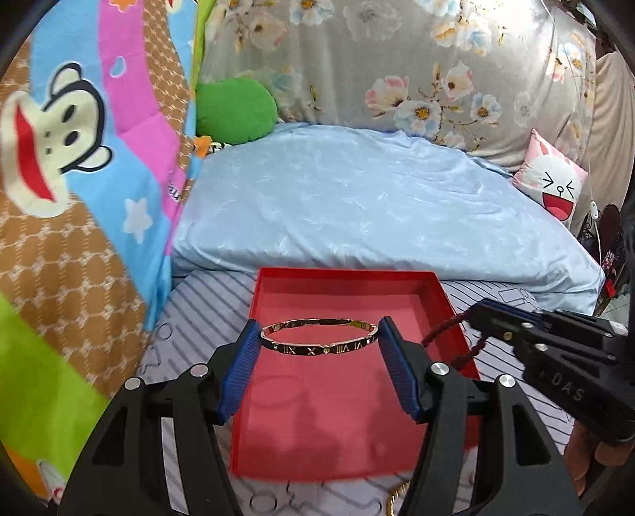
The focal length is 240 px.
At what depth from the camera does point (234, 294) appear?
329mm

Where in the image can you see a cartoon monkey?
[52, 135]

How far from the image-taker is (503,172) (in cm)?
87.3

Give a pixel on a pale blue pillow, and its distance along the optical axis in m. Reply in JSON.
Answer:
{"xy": [377, 206], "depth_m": 0.472}

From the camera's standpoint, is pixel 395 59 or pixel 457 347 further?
pixel 395 59

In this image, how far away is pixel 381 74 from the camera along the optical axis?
74.9 cm

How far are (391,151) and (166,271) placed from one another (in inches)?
31.54

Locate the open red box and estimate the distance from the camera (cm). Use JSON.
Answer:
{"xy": [349, 286], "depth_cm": 33.1}

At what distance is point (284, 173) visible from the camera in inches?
22.07

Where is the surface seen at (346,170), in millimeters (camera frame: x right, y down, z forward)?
(77, -228, 607)

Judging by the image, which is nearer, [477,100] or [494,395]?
[494,395]

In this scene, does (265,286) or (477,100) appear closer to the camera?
(265,286)

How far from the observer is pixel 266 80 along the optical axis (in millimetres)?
791

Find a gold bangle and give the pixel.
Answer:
(318, 336)

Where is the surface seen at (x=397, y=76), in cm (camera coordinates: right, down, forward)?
(32.2, -73.4, 74.5)

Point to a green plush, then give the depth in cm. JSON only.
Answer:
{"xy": [234, 109], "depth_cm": 70.5}

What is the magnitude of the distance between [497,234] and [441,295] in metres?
0.324

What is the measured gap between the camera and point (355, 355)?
27.1 centimetres

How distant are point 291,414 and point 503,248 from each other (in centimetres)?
51.1

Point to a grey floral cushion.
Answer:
(397, 52)

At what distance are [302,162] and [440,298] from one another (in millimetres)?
502

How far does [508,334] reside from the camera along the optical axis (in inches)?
4.28

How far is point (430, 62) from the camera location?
2.186ft
